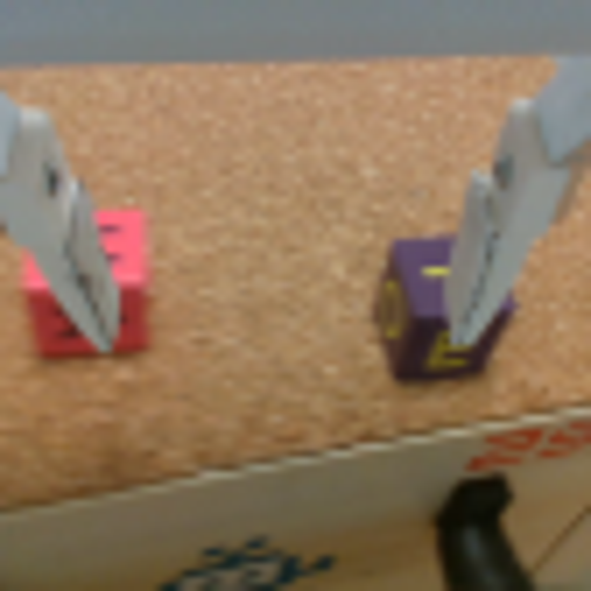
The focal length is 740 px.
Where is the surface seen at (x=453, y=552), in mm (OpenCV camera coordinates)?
(60, 103, 298)

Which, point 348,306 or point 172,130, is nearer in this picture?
point 348,306

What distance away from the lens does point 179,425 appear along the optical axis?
238 mm

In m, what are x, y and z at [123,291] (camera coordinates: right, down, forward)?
(-0.056, -0.001, 0.230)

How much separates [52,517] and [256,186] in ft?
0.503

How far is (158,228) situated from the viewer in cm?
29.1

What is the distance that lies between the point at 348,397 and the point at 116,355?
0.080 meters

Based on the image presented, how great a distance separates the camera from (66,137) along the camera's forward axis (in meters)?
0.318

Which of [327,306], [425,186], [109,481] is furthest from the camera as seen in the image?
[425,186]

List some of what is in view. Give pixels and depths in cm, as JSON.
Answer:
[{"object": "small red-pink block", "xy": [130, 306], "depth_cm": 23.5}, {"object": "purple block", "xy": [439, 313], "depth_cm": 23.3}]

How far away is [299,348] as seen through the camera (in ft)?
0.857

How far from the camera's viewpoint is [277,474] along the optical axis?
241 millimetres

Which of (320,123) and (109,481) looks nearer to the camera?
(109,481)

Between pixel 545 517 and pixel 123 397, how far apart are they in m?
0.213

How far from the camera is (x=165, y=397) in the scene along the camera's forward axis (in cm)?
24.3

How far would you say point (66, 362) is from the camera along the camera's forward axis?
0.815 feet

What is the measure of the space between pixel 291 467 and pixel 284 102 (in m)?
0.186

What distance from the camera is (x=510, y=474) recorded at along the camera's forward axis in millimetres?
294
